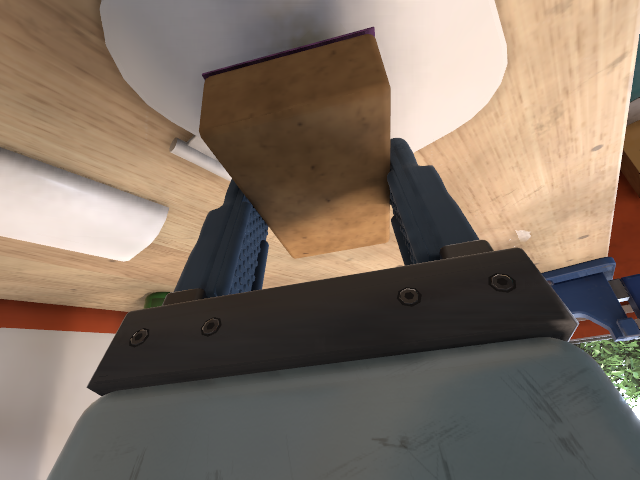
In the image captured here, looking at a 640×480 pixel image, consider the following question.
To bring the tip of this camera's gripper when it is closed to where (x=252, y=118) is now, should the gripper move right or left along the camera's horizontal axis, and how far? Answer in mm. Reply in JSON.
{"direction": "left", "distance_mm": 22}

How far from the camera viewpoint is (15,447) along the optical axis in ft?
1.210

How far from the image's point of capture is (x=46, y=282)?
0.367 meters

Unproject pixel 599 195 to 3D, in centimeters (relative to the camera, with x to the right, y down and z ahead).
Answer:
(28.9, -4.6, 31.2)

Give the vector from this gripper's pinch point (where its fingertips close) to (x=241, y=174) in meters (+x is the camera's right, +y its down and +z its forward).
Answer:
(-0.030, 0.005, -0.037)

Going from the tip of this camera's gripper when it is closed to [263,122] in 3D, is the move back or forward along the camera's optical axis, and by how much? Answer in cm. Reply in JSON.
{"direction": "back", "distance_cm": 5.7}

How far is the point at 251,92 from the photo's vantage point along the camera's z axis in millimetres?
98

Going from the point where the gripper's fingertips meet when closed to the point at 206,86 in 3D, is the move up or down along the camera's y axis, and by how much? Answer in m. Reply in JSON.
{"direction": "up", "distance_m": 0.024}

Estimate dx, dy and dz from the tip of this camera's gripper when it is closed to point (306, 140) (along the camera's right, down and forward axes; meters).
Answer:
(-0.005, -0.004, -0.049)

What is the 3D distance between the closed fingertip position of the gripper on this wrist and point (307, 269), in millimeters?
276

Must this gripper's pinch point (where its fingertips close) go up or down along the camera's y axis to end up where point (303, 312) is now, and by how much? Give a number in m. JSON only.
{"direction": "down", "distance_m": 0.045}

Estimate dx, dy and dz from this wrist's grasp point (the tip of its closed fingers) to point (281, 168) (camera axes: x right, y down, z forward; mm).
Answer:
(-15, 3, -37)

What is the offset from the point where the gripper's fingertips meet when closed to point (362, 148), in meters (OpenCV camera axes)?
(0.014, -0.003, -0.043)

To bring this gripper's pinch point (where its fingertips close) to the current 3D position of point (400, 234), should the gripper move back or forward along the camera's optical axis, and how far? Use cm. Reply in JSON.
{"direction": "back", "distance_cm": 2.8}

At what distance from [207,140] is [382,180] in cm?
6.9

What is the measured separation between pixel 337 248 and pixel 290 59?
0.348 ft

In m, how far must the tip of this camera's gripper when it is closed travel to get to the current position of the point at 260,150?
0.051

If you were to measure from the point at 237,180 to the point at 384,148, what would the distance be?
0.057m

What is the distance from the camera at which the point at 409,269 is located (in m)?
0.066

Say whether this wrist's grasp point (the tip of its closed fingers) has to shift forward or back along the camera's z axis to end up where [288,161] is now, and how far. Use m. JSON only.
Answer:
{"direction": "back", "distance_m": 0.040}
